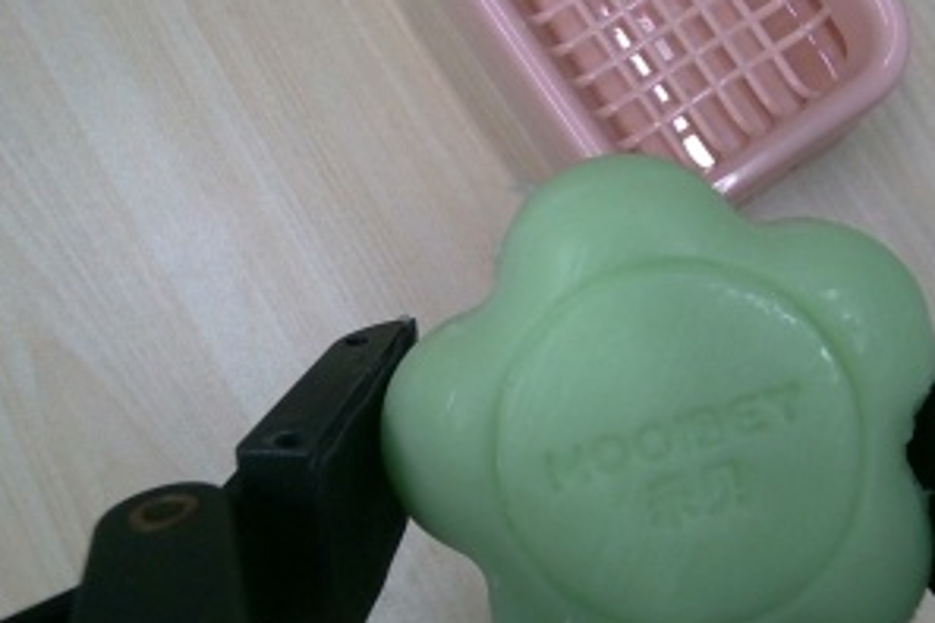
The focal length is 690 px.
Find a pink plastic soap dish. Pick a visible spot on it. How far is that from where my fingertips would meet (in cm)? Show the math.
Where the fingertips would meet: at (622, 354), depth ≈ 11.2 cm
Pink plastic soap dish: at (700, 51), depth ≈ 17.5 cm
Forward = object depth - fingertip depth = 17.5 - 11.2 = 6.3 cm
Right of the fingertips ≈ 2.5 cm
Down from the fingertips ≈ -7.4 cm
Distance = √(forward² + right² + down²) = √(6.3² + 2.5² + (-7.4)²) = 10.0 cm
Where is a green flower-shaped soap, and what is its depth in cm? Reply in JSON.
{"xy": [650, 416], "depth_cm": 6.6}
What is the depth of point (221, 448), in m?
0.179
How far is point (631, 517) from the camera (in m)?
0.067
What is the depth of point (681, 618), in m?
0.068
